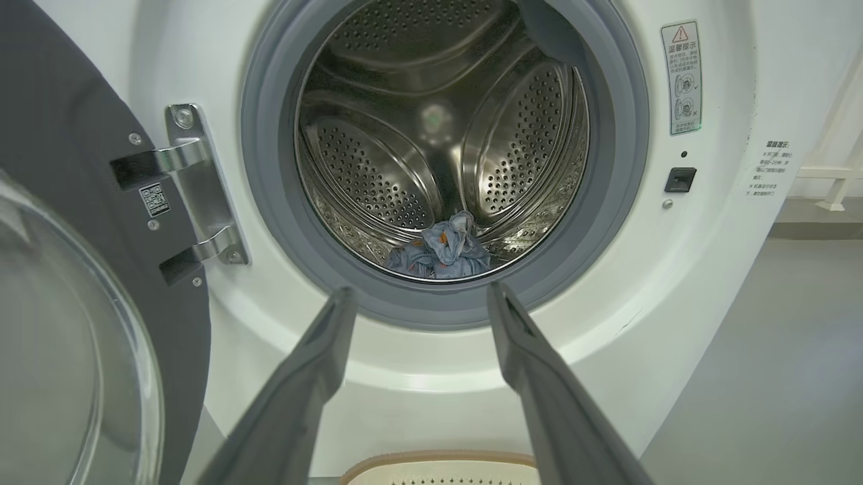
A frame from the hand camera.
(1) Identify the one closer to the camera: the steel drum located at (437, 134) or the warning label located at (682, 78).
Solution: The warning label
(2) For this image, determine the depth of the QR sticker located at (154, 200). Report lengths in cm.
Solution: 21.6 cm
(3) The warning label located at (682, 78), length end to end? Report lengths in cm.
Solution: 8.3 cm
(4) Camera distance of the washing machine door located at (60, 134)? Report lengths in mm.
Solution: 158 mm
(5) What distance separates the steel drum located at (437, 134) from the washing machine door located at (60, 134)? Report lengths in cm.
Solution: 50.4 cm
